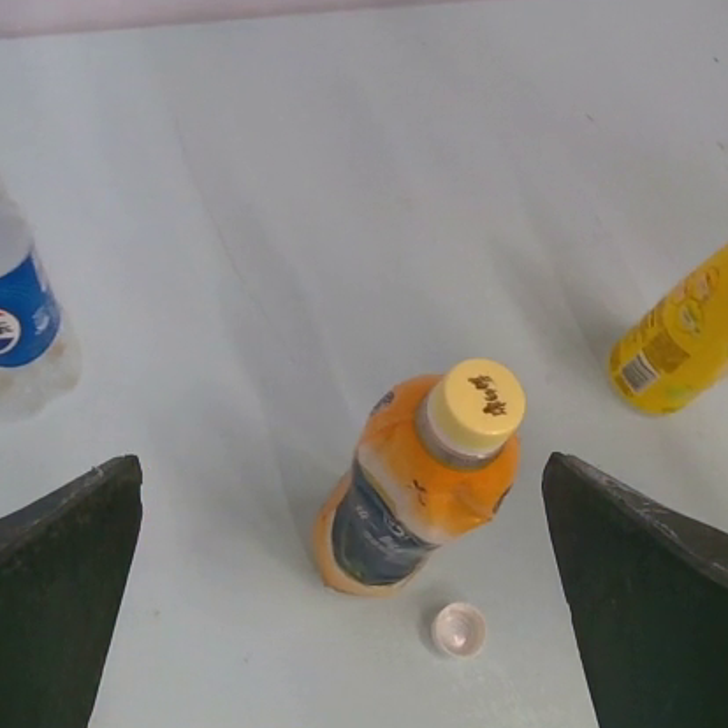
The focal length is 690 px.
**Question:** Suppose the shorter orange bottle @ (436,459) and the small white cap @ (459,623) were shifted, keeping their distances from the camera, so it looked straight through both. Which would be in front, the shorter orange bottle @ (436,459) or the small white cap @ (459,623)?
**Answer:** the shorter orange bottle

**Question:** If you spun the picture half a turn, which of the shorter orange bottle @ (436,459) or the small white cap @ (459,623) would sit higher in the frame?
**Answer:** the small white cap

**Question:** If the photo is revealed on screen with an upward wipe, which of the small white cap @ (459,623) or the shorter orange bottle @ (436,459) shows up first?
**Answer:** the small white cap

